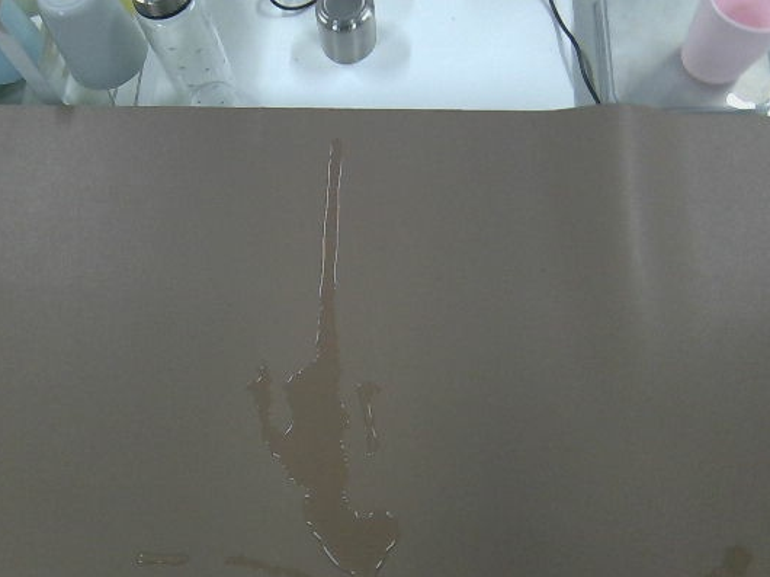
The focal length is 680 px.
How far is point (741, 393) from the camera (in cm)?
45.9
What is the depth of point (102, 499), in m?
0.50
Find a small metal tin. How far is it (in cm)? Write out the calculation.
Pixel: (340, 34)
Opposite edges: (320, 31), (375, 31)
Size in pixels = 375 − 320 = 55 px
Actual size ≈ 5.4 cm
Depth = focal length × actual size / size in pixels = 680 × 5.4 / 55 = 66.8 cm
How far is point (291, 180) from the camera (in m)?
0.54
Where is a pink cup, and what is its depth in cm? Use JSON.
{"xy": [734, 31], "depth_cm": 50.9}
